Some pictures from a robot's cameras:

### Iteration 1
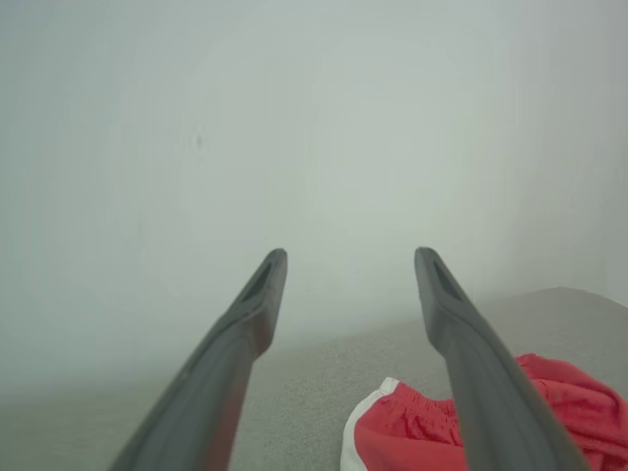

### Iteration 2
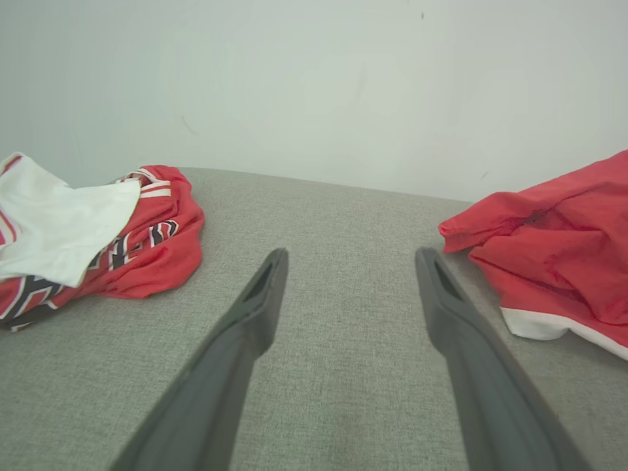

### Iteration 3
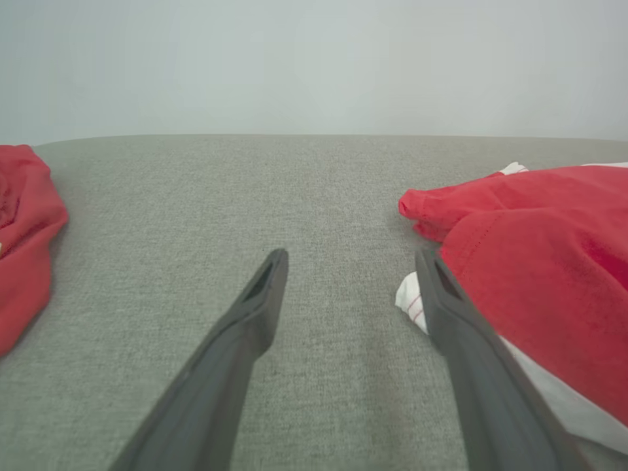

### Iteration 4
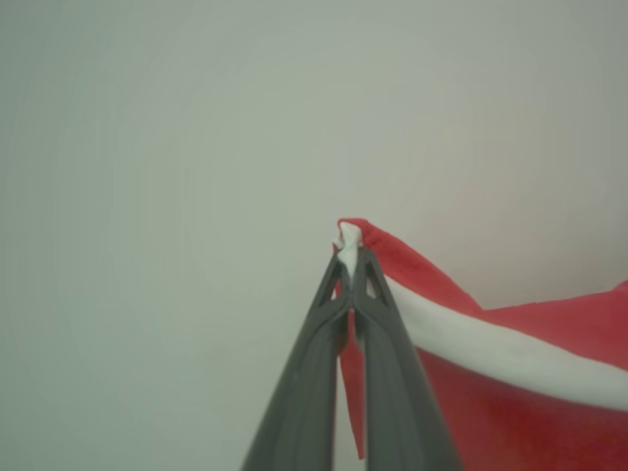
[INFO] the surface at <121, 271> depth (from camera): 25.1 centimeters
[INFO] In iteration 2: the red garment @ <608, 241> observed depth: 21.1 centimeters
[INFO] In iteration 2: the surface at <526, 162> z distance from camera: 58.1 centimeters
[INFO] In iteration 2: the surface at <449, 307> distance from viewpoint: 7.6 centimeters
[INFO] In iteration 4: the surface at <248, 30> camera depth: 27.5 centimeters
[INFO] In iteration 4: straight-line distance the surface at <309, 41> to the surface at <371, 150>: 10.7 centimeters
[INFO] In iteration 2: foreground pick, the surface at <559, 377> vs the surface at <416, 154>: the surface at <559, 377>
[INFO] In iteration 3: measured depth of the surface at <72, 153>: 34.6 centimeters
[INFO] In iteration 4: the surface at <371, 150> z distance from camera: 24.5 centimeters
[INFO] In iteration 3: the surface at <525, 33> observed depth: 44.2 centimeters
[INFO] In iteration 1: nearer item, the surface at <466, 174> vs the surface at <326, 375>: the surface at <326, 375>
